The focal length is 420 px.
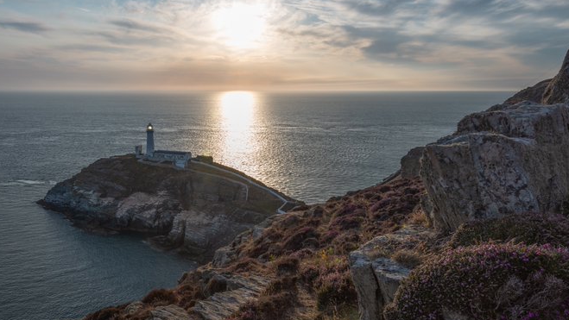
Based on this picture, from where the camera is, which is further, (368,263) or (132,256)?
(132,256)

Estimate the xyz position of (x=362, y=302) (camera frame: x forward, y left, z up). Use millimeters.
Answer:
(11498, -1812, -3607)

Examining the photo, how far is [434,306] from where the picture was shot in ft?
26.7

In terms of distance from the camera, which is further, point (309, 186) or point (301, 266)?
point (309, 186)

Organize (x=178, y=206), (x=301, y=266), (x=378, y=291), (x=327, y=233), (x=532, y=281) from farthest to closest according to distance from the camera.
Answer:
(x=178, y=206) > (x=327, y=233) > (x=301, y=266) > (x=378, y=291) > (x=532, y=281)

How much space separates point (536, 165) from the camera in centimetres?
1181

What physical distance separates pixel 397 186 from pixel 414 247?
22387mm

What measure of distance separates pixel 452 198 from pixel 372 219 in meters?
15.3

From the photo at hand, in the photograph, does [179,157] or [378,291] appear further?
[179,157]

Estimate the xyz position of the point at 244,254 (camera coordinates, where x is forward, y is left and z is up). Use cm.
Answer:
(2826, 293, -631)

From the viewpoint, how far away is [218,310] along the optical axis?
16.8 meters

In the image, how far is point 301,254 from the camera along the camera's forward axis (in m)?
23.0

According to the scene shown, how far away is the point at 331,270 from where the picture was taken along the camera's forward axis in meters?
17.8

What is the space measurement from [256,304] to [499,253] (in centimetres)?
936

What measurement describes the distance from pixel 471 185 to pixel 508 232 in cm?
157

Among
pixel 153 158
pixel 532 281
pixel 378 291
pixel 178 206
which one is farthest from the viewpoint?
pixel 153 158

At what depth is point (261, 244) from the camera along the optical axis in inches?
1156

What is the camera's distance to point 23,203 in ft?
206

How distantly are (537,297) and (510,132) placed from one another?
6710mm

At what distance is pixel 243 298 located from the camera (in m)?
17.9

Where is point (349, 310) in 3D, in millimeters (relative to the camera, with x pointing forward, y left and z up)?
(14740, -1914, -4931)

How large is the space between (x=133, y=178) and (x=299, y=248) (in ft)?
167

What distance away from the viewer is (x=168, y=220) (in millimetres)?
60600
